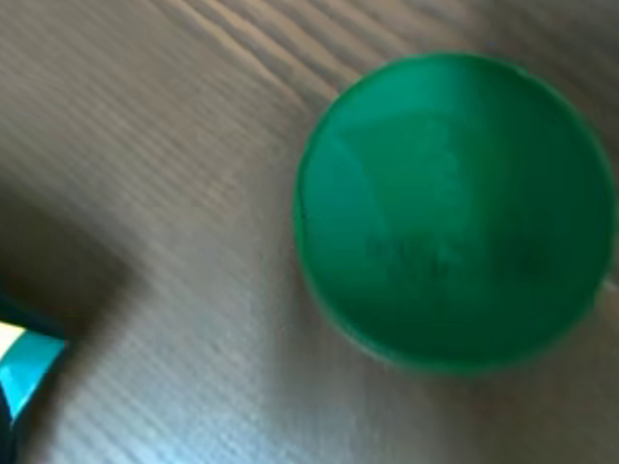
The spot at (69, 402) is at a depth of 21.2cm.
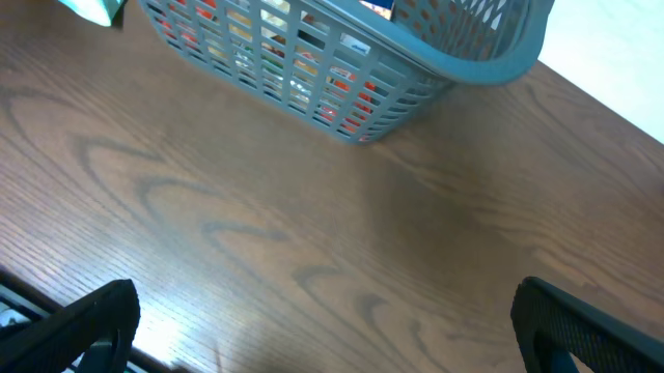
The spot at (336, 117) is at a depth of 41.9cm.
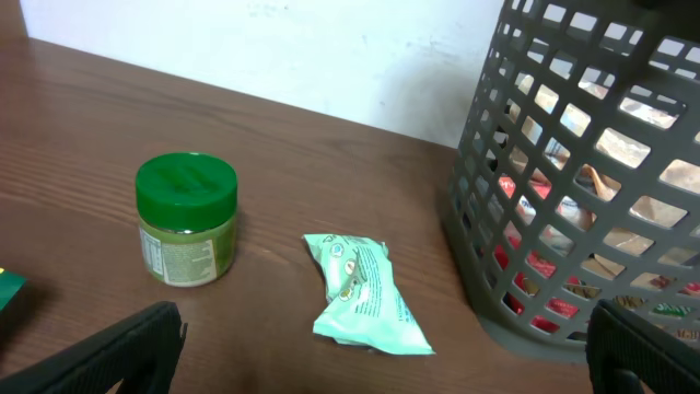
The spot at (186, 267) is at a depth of 25.2cm.
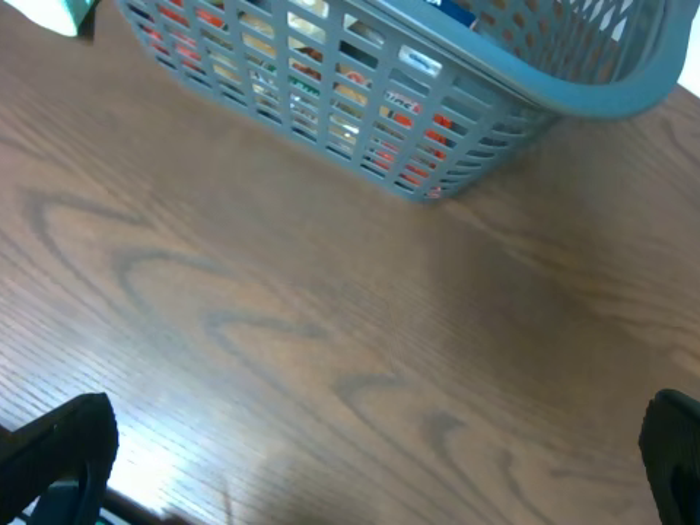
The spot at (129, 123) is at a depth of 47.9cm.
